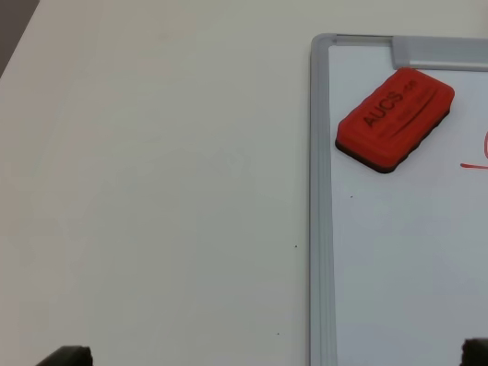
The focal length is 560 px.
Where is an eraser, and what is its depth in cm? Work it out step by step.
Location: (391, 122)
Opposite edges: (371, 94), (419, 142)
Span in pixels = √((419 - 371)² + (142 - 94)²) = 68 px
True span ≈ 6.0 cm
Distance = focal length · true span / span in pixels = 560 · 6.0 / 68 = 49.4 cm
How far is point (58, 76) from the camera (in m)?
0.542
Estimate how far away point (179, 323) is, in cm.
37.7
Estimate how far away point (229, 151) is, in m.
0.479
